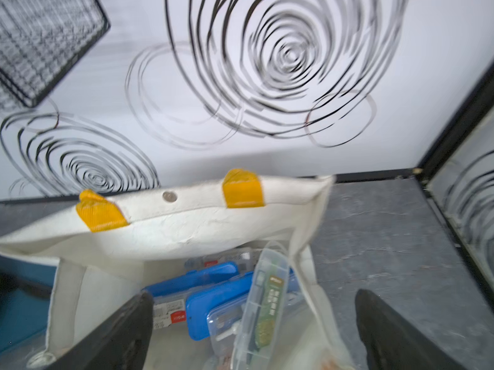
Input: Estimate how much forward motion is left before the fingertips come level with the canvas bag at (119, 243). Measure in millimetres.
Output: Around 111 mm forward.
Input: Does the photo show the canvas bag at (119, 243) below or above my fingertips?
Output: The canvas bag at (119, 243) appears above the fingertips in the photo.
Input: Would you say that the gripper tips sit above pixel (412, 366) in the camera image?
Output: Yes.
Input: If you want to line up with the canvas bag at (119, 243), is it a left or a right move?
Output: Left, as far as I can tell.
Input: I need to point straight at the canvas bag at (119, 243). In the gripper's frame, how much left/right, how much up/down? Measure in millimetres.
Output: Move 149 mm left and 68 mm down.
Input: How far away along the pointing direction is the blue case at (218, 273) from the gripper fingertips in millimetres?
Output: Something like 150 mm.
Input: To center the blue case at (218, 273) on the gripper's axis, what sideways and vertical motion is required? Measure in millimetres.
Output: Shift 53 mm left and 153 mm down.
